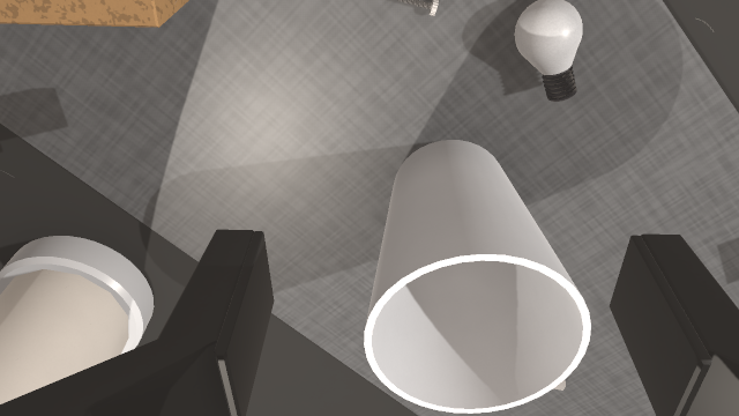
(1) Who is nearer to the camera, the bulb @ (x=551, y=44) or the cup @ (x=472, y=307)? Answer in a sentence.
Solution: Comparing how far the bulb @ (x=551, y=44) and the cup @ (x=472, y=307) are from the camera, the nearer is the bulb.
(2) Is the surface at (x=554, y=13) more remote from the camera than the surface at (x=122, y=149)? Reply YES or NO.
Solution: NO
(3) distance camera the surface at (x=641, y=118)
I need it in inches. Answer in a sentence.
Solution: Seen from the camera, the surface at (x=641, y=118) lies at a depth of 11.4 in.
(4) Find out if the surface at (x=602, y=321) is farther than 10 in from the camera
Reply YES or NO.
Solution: YES
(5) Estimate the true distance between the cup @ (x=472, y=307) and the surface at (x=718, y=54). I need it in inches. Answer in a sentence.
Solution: The distance of the cup @ (x=472, y=307) from the surface at (x=718, y=54) is about 6.6 in.
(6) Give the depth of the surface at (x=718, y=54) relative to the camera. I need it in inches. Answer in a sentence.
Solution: The surface at (x=718, y=54) appears at a camera distance of 10.8 in.
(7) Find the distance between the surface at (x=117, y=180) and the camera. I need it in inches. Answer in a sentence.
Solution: Looking through the camera, the surface at (x=117, y=180) is about 12.5 in away.
